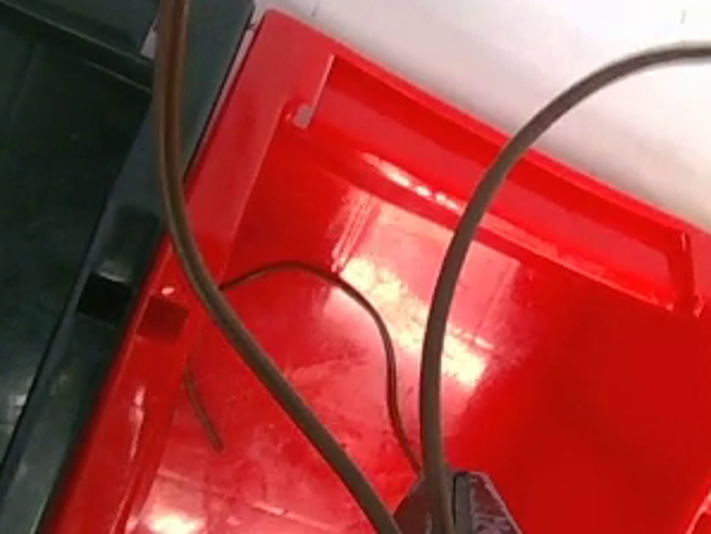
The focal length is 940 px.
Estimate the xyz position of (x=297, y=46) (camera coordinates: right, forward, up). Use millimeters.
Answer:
(-11, 196, 43)

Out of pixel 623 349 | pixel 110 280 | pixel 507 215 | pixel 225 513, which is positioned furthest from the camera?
pixel 225 513

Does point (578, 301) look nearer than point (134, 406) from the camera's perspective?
No

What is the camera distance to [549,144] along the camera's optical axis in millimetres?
239

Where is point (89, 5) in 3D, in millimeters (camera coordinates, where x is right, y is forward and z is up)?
(-48, 185, 47)

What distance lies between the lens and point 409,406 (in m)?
0.247

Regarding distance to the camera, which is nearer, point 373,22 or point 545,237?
point 545,237

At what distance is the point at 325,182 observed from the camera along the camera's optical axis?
0.232m

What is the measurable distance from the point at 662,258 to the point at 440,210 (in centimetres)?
5.5

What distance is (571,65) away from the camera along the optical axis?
238 mm

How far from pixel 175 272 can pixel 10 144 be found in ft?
0.286

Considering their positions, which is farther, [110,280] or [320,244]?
[320,244]

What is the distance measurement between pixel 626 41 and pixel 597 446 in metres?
0.102

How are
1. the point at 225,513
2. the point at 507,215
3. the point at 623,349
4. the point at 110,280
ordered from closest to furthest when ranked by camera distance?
the point at 110,280 → the point at 507,215 → the point at 623,349 → the point at 225,513

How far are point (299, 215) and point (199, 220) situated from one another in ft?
0.233

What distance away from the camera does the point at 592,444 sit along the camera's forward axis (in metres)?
0.221

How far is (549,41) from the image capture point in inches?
9.30

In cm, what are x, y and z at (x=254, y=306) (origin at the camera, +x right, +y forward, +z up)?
(-2.5, 23.7, -1.0)

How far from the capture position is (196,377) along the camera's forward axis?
0.239m

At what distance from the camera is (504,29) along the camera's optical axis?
9.23 inches

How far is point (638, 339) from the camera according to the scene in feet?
0.711

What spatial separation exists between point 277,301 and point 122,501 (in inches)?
3.22

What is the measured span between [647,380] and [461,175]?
0.210ft
